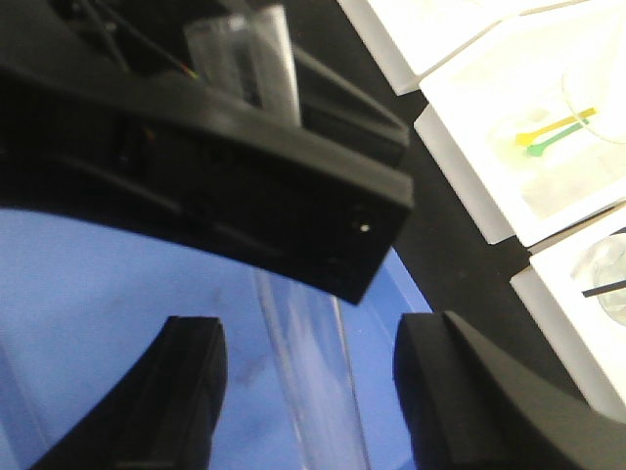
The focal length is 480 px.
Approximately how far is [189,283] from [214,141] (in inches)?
10.22

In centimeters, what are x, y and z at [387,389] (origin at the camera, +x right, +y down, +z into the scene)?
(5.0, 11.3, 33.5)

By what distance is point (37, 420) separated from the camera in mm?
260

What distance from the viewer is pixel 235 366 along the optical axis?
0.996ft

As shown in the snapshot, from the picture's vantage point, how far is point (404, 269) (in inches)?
13.31

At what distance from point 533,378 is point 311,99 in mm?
70

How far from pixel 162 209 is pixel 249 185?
1.4 cm

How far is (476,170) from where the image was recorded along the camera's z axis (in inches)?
14.49

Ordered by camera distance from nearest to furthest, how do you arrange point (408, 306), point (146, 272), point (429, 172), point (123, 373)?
point (123, 373), point (146, 272), point (408, 306), point (429, 172)

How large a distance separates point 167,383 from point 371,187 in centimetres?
5.0

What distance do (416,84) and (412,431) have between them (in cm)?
37.7

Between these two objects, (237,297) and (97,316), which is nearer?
(97,316)

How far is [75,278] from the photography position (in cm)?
29.0

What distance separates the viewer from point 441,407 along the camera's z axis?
0.082 metres

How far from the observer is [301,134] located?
7.4 cm

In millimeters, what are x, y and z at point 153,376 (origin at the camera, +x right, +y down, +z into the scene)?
(-29, 28, 89)

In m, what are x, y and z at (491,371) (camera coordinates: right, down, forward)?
(0.031, 0.026, 0.085)

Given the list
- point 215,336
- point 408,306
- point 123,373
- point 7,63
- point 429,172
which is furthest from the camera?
point 429,172

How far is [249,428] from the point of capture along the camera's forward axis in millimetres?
292

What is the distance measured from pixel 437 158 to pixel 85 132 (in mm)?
384

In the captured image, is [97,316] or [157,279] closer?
[97,316]

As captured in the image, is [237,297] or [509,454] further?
[237,297]

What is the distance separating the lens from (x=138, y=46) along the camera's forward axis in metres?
0.110
